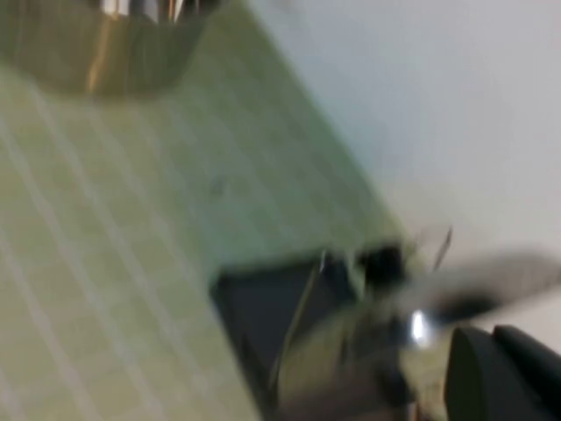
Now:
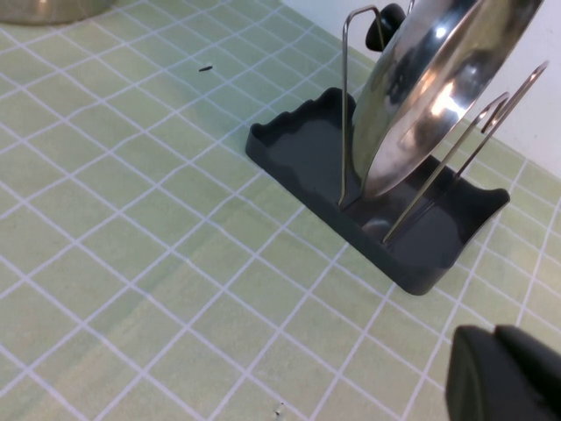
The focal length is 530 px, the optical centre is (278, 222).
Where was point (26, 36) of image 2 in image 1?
[57, 99]
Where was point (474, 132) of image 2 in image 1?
hidden
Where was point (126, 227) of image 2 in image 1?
[43, 352]
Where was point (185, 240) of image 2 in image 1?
[94, 386]
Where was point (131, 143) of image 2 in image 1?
[99, 253]
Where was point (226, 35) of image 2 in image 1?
[257, 154]
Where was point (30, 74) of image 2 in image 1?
[39, 144]
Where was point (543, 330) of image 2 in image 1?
out of view
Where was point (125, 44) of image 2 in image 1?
[151, 136]
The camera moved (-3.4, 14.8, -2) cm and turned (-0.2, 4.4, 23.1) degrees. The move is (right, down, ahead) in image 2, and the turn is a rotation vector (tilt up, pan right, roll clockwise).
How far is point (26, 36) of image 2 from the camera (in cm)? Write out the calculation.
Match in image 1: (57, 99)
Lens distortion: small
Without the rotation = (57, 99) rotated by (0.2, -4.4, -23.1) degrees = (-24, 201)
Shift in y = 201 - 36 = 165 px
Pixels from centre = 201 - 222 = -21 px
Depth = (focal length * move down - pixels from centre * move ahead) / shift = (530 * 14.8 - (-21) * (-2)) / 165 = (7844 - 42) / 165 = 7802 / 165 = 47.3 cm
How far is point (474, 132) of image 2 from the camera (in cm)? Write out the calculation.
Match in image 1: hidden, so can't triangulate
Estimated depth: about 58.7 cm
